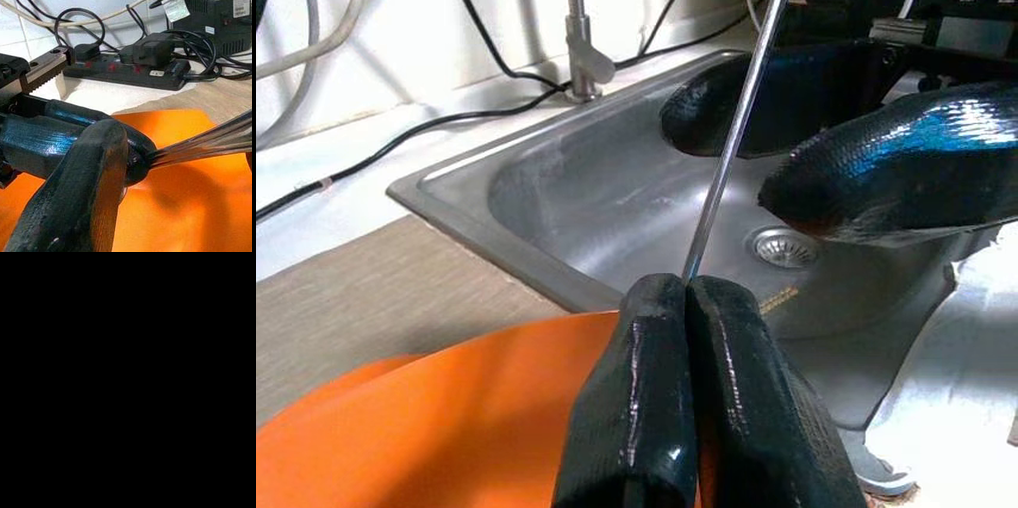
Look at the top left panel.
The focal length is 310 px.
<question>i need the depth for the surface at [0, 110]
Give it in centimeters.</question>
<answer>14.9 centimeters</answer>
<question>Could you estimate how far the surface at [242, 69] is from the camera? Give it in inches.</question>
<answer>19.2 inches</answer>
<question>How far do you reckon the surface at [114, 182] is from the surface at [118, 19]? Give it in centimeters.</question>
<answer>66.3 centimeters</answer>
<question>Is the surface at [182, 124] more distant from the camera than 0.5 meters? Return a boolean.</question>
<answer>false</answer>
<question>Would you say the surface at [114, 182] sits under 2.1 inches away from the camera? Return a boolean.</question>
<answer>false</answer>
